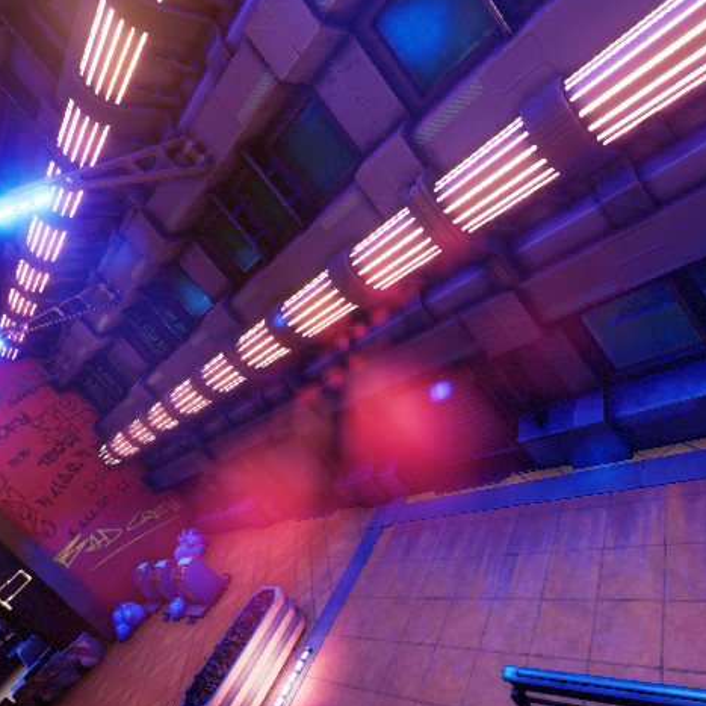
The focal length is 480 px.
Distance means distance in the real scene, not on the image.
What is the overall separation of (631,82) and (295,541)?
438 inches

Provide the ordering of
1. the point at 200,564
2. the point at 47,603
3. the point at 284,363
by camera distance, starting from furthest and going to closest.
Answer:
the point at 47,603 → the point at 200,564 → the point at 284,363

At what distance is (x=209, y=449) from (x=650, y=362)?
1071 cm

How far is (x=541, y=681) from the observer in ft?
12.6

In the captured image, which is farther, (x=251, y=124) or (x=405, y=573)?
(x=405, y=573)

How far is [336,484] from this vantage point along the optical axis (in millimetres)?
11340

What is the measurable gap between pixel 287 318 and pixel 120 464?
465 inches

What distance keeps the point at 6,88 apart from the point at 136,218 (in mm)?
3689

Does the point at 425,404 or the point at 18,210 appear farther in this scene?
the point at 425,404

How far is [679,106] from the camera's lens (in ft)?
15.7

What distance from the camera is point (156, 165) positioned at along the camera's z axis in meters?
8.69

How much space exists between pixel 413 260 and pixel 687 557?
455cm

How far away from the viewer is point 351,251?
692 cm

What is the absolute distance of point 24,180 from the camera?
1162 cm

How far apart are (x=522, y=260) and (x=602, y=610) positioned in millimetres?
4241

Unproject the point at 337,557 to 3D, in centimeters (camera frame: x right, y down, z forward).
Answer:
(-32, 422, 1002)

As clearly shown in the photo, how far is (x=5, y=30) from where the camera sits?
858 cm

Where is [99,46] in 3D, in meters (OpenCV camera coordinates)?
(-3.57, -4.31, 6.74)

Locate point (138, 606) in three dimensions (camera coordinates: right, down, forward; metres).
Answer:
(-6.42, 7.58, 14.42)

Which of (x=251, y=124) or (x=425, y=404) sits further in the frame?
(x=425, y=404)

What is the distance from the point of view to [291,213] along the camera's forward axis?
25.2 feet

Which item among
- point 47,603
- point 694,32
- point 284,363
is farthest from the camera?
point 47,603

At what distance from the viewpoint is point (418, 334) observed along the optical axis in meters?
7.80
